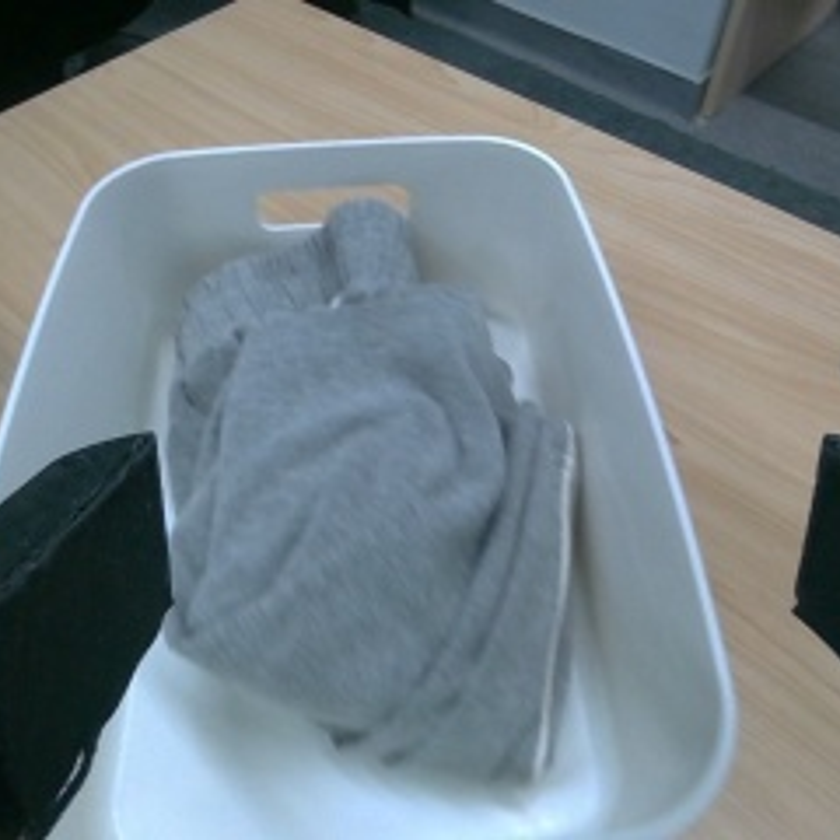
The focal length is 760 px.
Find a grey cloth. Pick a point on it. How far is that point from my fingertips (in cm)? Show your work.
Where the fingertips would meet: at (478, 463), depth ≈ 11.2 cm
Grey cloth: at (379, 509), depth ≈ 25.4 cm
Ahead = object depth - fingertip depth = 25.4 - 11.2 = 14.2 cm
Right of the fingertips ≈ -2.2 cm
Down from the fingertips ≈ 2.3 cm
Distance = √(ahead² + right² + down²) = √(14.2² + (-2.2)² + 2.3²) = 14.6 cm
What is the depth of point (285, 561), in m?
0.249
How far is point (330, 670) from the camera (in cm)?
24.3
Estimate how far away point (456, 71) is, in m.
0.540
